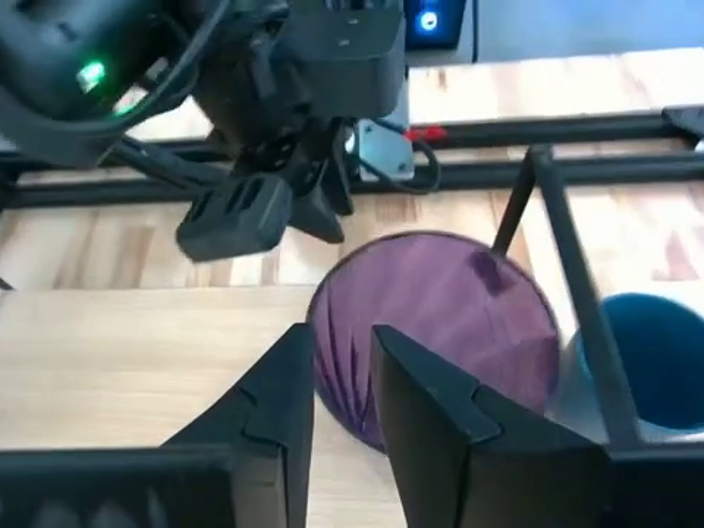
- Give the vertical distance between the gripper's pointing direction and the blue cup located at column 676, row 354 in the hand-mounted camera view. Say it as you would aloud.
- Down ninety-five millimetres
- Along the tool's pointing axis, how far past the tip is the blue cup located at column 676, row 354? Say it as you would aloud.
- One hundred fifty millimetres
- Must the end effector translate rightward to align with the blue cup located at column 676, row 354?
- Yep
